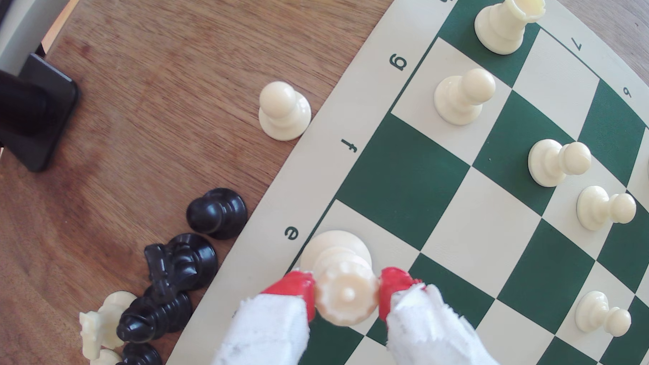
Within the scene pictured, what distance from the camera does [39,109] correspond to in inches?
5.94

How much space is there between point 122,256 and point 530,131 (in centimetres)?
17.4

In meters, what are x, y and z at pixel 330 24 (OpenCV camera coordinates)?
(0.002, -0.062, 0.164)

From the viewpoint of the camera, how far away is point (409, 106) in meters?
0.161

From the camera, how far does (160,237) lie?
0.161 metres

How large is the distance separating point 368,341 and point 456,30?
0.419 ft

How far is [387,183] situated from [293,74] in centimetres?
5.4

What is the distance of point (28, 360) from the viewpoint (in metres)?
0.157

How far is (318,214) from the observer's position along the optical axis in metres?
0.159

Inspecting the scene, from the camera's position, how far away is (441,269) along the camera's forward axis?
0.518 feet

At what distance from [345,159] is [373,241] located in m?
0.032

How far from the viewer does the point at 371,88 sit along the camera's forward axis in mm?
161

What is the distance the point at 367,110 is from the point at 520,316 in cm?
10.3

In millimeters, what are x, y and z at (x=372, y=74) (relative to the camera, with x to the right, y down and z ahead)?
(18, -41, 162)

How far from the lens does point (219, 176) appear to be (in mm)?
162

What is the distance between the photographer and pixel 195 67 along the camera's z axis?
0.537 feet

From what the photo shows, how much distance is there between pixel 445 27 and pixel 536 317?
4.94 inches

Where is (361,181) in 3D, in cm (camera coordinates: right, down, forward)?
(1.3, -0.1, 16.0)
